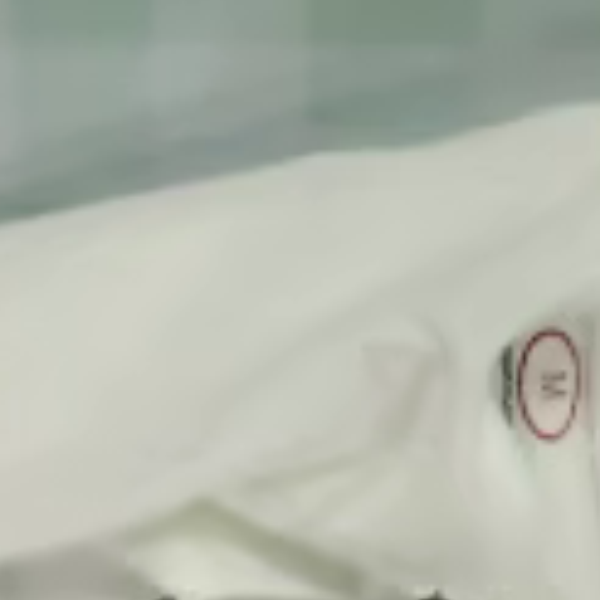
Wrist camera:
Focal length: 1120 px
Looking through the camera, point 124,431 is about 0.280 meters away.
Point 124,475 has a depth from the camera of 0.279 meters.
From the lens, point 558,46 is about 0.240 meters away.
Point 124,431 lies at a distance from point 90,295 of about 0.035 meters.
